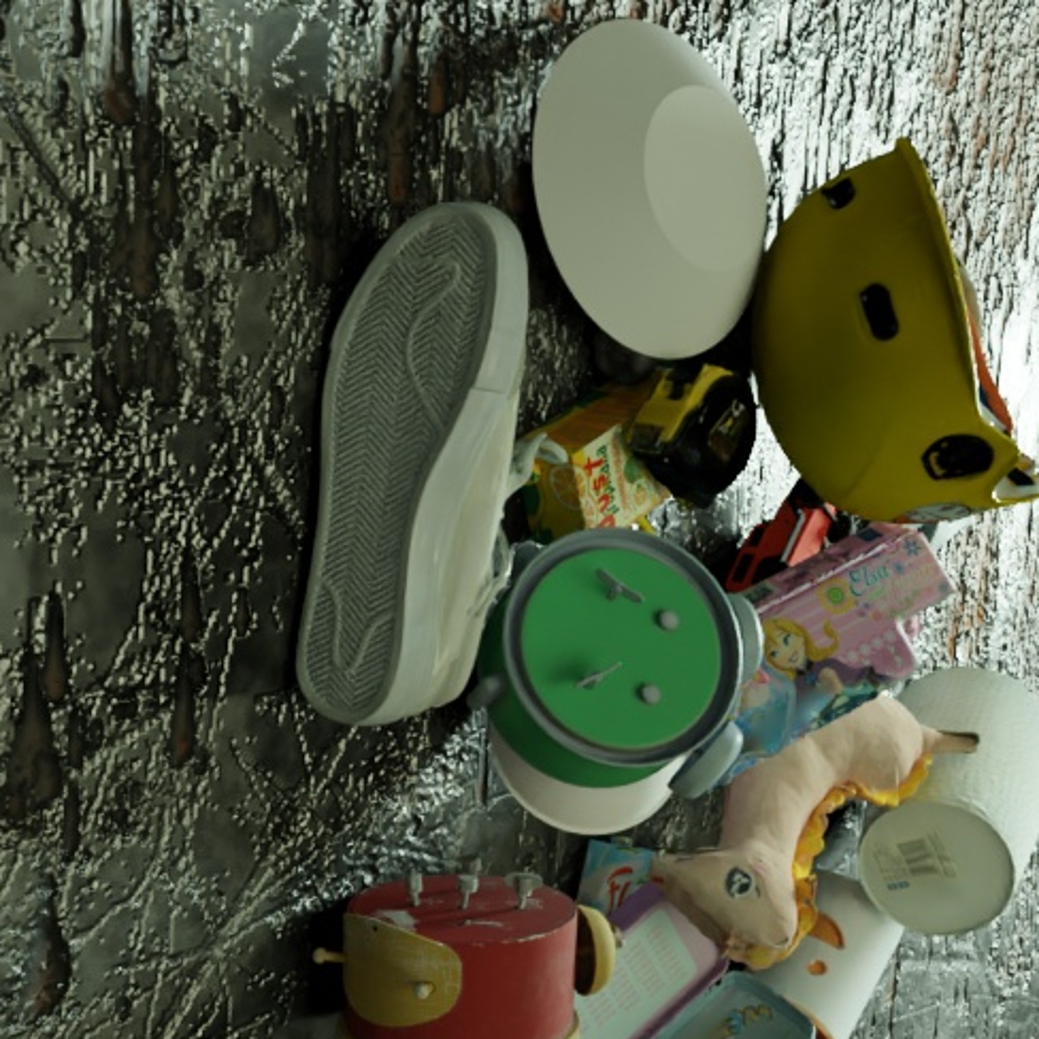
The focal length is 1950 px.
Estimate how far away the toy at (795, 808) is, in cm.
116.0
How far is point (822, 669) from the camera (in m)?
1.087
